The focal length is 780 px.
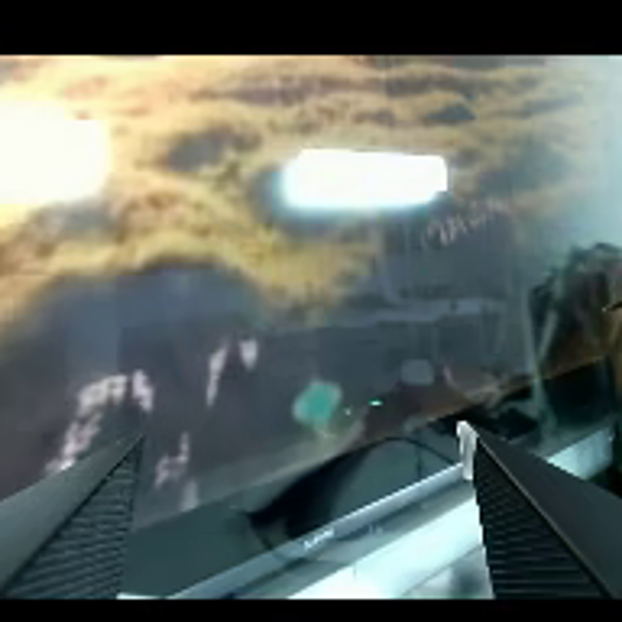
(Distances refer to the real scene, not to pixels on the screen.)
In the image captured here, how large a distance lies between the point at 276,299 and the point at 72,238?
0.470ft

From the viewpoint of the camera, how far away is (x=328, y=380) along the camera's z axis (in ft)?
1.69

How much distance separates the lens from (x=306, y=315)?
1.639 ft

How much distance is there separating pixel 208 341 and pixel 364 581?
0.685 ft

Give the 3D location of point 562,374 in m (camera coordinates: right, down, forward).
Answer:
(0.248, 0.062, 0.770)

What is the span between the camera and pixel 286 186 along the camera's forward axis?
1.597 feet

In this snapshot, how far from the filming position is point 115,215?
394 millimetres

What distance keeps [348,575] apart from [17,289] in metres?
0.29

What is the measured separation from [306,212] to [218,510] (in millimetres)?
193

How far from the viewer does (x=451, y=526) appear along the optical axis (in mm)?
604

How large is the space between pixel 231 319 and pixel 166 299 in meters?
0.05

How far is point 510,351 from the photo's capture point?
2.274 ft

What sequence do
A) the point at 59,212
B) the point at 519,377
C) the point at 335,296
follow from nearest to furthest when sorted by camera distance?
the point at 59,212
the point at 335,296
the point at 519,377

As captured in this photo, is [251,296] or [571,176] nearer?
[251,296]

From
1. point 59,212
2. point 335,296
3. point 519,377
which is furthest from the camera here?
point 519,377

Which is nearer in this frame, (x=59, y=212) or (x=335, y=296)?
(x=59, y=212)

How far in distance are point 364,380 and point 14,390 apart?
0.844 ft

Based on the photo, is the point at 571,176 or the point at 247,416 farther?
the point at 571,176

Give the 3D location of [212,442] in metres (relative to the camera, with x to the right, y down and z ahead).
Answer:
(-0.056, 0.075, 0.442)

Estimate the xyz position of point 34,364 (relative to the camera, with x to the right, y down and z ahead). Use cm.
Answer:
(-12.9, 2.5, 36.1)

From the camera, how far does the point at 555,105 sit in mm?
762

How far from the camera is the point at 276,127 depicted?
0.48 metres

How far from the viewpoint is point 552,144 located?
752 mm
